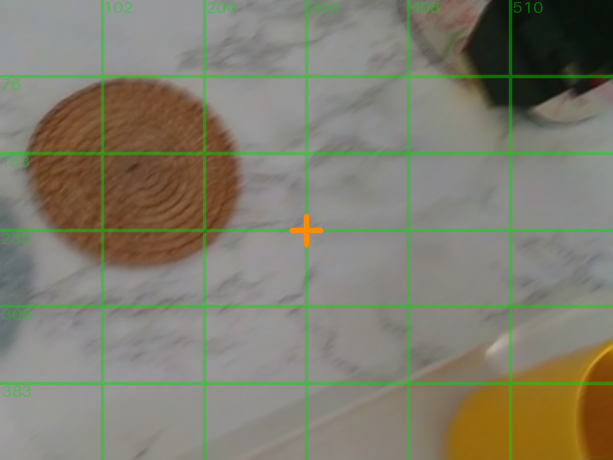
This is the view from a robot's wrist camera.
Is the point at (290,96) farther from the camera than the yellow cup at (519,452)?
yes

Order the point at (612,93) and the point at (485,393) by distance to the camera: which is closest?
point at (485,393)

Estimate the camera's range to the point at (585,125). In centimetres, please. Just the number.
45.1

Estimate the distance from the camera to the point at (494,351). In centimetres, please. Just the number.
35.6

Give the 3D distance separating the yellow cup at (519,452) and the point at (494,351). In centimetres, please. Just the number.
9.4

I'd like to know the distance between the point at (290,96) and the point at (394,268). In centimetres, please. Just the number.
11.5

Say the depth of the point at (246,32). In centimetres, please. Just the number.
39.7

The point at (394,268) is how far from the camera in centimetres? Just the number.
36.2

